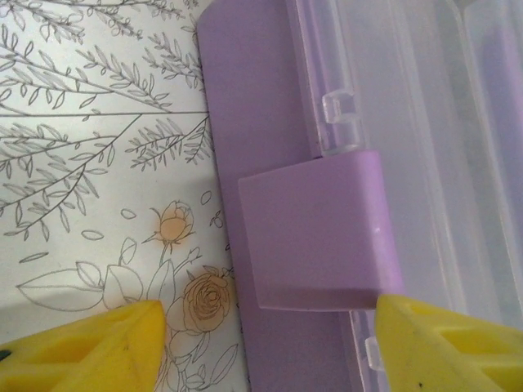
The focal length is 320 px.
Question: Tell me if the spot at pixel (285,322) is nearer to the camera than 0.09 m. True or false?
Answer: False

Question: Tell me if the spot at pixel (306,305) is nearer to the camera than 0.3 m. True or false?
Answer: True

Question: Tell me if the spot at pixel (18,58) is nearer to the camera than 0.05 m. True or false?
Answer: False

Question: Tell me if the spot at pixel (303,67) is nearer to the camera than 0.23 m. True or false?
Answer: True

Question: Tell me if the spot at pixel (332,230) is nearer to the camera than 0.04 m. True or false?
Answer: False

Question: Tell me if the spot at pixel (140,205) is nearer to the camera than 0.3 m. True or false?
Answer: True

